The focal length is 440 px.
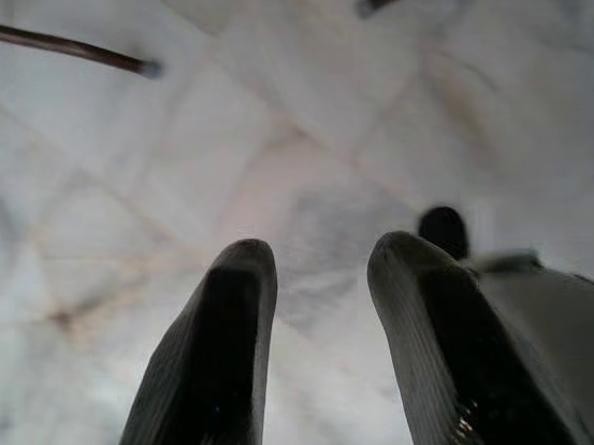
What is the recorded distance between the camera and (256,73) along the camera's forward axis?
0.65 metres

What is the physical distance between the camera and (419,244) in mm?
90

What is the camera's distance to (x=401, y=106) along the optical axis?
621 millimetres

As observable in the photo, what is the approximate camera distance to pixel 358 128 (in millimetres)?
630

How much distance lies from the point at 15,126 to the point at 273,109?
0.49 meters

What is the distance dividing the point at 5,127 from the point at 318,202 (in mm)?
590

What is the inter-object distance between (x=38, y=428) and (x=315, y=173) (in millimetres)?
645

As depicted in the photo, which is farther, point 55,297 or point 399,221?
point 55,297

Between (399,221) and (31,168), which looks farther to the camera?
(31,168)

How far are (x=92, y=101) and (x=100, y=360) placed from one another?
0.44m

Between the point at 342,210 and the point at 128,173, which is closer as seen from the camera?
the point at 342,210

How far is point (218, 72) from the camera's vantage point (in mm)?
670

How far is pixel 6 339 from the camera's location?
0.76 metres

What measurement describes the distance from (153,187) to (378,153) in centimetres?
35.2

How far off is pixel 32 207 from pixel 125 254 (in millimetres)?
212

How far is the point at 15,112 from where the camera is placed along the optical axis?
777 mm

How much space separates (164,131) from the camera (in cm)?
69.0

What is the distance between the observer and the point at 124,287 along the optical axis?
0.70m

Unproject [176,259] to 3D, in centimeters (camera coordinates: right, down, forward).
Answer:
(-18.6, 5.7, 67.4)

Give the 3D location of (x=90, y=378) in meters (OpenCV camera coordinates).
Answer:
(-0.341, 0.259, 0.717)

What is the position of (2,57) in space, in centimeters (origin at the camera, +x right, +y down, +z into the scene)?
(-53.4, -29.9, 78.3)
